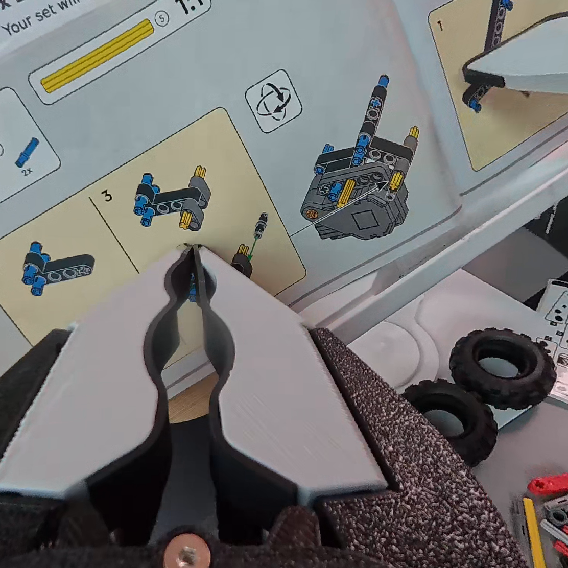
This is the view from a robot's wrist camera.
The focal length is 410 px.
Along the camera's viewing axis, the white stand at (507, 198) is 0.199 metres out.
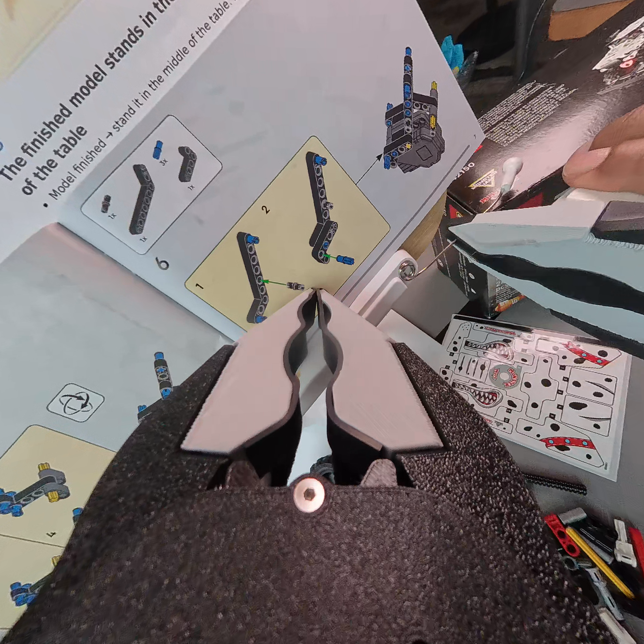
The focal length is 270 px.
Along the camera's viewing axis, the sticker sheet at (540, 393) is 0.230 metres out.
